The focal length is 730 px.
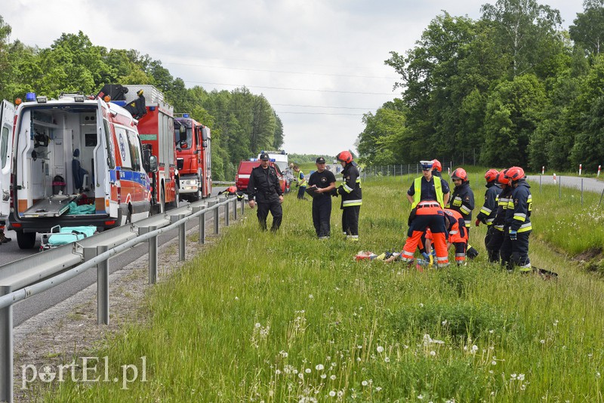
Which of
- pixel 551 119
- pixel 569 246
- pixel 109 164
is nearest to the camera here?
pixel 109 164

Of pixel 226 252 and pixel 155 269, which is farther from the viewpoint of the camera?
pixel 226 252

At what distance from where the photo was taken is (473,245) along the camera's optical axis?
15.2 m

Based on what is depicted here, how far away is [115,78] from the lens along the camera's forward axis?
6431 cm

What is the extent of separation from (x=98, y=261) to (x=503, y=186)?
7.37 meters

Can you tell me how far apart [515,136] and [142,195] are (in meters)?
61.8

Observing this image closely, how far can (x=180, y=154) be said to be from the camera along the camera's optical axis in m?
25.8

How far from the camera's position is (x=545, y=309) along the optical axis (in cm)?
705

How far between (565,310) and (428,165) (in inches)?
166

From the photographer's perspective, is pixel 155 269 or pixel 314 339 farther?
pixel 155 269

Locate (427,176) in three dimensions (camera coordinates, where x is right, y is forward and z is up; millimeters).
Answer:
(1868, 10781, 376)

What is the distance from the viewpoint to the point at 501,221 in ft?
37.8

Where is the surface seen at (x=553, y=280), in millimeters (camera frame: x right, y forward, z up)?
(3436, 9898, -1077)

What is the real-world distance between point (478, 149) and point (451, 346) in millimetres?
75425

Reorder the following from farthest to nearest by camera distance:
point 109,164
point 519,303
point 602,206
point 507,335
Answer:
point 602,206, point 109,164, point 519,303, point 507,335

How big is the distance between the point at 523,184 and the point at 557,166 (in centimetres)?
5581

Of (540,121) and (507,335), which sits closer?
(507,335)

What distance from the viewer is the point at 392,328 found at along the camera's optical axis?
595 centimetres

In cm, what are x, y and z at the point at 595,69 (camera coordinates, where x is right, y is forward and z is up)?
(2443, 6041, 1097)

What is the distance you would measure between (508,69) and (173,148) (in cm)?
6503

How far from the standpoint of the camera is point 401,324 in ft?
19.6

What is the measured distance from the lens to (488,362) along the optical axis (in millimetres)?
4926

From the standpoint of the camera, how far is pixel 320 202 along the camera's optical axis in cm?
1416
